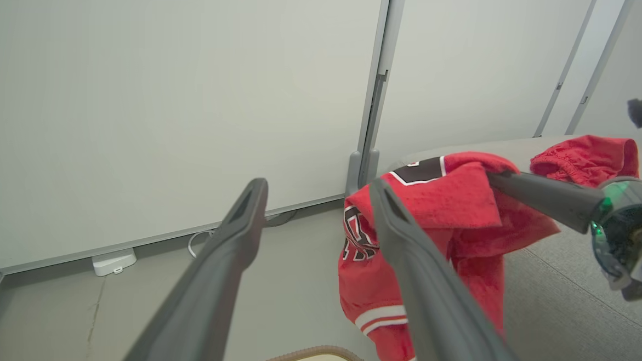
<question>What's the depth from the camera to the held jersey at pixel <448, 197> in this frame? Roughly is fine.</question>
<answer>7 inches</answer>
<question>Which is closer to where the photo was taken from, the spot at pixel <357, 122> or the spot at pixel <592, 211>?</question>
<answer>the spot at pixel <592, 211></answer>
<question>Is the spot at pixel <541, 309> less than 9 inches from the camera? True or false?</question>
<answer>false</answer>
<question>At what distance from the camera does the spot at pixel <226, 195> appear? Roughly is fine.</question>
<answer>29 inches</answer>
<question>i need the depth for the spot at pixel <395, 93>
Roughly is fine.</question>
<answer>33 inches</answer>
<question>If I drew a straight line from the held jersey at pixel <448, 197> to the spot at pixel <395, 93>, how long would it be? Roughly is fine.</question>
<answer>29 inches</answer>
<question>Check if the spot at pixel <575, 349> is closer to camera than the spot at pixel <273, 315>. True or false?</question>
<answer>true</answer>
